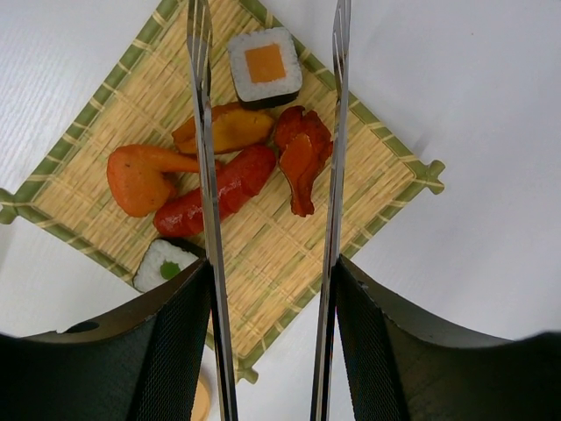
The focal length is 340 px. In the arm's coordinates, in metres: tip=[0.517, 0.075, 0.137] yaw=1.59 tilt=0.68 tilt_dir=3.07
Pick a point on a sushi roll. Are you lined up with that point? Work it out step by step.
Sushi roll: pixel (266, 69)
Spot straight below the gripper: (262, 211)
Error right in the image ≈ 0.001 m
Error up in the image ≈ 0.093 m
Image right, in the arm's axes = (cos(yaw), sin(yaw)) = (cos(1.59), sin(1.59)) = (-0.019, 1.000)
Image up, in the arm's axes = (-sin(yaw), cos(yaw)) = (-1.000, -0.019)
Move = error right * image right + error up * image up = 0.001 * (-0.019, 1.000) + 0.093 * (-1.000, -0.019) = (-0.093, -0.001) m
Target = tip + move = (0.517, 0.075) + (-0.093, -0.001) = (0.424, 0.074) m
Length of the move = sqrt((-0.093)^2 + (-0.001)^2) = 0.093 m
Lined up (within 0.02 m)? 0.093 >= 0.02, so no
